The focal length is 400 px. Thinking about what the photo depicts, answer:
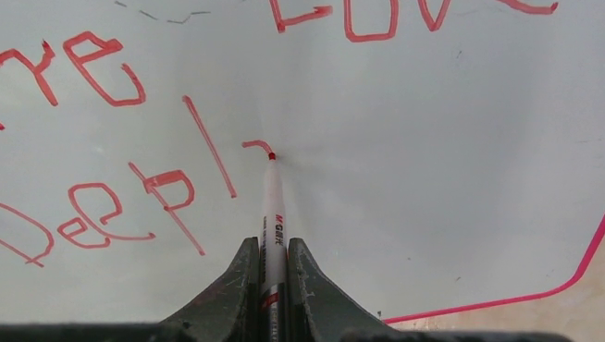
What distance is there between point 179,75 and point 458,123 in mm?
125

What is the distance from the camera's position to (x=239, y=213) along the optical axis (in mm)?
210

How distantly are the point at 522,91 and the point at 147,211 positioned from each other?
7.35 inches

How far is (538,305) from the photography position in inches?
12.25

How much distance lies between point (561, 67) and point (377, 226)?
11.5cm

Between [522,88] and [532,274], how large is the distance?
0.531 ft

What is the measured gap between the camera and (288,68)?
0.530 ft

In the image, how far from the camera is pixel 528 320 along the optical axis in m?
0.31

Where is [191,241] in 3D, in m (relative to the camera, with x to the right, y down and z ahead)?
(-0.063, 0.040, 0.221)

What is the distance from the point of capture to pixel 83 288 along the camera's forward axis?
9.44 inches

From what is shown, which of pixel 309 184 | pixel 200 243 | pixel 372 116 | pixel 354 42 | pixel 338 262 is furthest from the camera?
pixel 338 262

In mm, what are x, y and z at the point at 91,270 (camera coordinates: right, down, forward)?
(-126, 59, 230)

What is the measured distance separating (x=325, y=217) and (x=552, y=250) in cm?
15.9

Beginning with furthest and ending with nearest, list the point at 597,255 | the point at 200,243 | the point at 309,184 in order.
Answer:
the point at 597,255 > the point at 200,243 > the point at 309,184

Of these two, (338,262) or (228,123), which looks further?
(338,262)

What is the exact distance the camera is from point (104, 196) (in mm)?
195

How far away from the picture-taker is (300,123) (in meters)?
0.18

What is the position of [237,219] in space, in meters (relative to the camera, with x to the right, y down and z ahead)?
(-0.035, 0.026, 0.212)

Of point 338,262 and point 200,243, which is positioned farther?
point 338,262

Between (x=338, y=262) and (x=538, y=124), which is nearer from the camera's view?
(x=538, y=124)

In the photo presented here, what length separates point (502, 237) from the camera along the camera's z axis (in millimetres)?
246

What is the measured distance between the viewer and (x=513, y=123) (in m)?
0.19
